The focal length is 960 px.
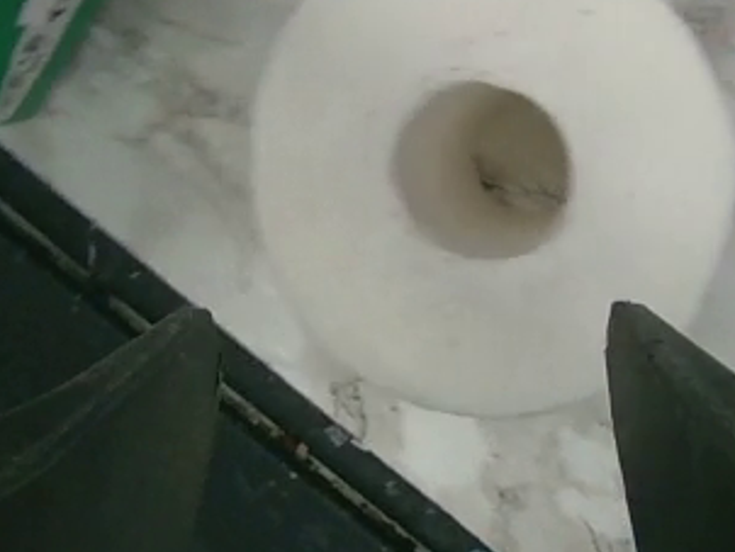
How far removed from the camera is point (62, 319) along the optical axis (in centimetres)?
37.0

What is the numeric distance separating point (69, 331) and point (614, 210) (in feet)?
0.783

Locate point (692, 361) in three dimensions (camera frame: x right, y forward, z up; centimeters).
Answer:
(3.8, 11.1, -1.0)

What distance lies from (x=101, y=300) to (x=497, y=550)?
0.563ft

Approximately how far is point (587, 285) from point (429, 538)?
173 mm

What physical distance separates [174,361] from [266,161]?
9.7 centimetres

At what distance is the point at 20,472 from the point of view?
3.47 inches

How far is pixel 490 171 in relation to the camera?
31.7 centimetres

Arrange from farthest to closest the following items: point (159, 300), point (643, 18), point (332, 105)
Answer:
point (159, 300) > point (332, 105) > point (643, 18)

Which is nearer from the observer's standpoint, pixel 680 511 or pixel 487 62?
pixel 680 511

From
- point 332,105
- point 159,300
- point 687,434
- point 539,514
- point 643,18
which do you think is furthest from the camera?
point 159,300

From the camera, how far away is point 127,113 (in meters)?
0.349

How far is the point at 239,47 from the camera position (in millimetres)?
335

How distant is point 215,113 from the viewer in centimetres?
34.1

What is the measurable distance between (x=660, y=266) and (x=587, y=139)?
0.031 metres

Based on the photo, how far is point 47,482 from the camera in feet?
0.297

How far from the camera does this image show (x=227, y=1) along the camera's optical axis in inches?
13.12

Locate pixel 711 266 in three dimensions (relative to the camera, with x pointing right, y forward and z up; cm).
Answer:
(7.3, 19.6, 0.2)

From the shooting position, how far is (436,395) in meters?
0.215

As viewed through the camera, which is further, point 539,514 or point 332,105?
point 539,514

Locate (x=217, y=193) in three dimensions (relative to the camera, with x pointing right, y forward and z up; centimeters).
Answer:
(-5.3, 34.5, 3.0)

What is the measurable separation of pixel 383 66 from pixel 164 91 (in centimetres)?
15.8

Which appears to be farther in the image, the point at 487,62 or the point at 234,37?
the point at 234,37
